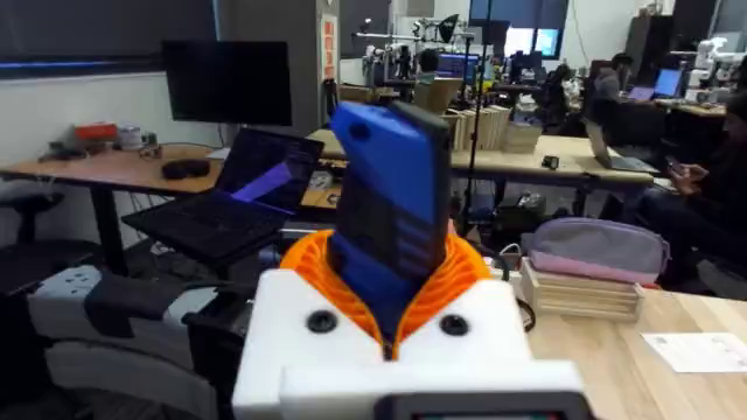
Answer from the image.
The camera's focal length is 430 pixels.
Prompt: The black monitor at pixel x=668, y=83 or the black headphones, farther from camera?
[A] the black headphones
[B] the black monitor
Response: B

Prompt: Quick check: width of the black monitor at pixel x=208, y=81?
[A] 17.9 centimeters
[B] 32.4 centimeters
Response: B

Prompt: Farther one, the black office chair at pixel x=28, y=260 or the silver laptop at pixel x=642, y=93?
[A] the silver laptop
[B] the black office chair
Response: A

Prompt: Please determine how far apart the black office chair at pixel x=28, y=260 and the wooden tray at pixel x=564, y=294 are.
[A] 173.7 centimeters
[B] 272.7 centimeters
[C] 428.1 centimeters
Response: A

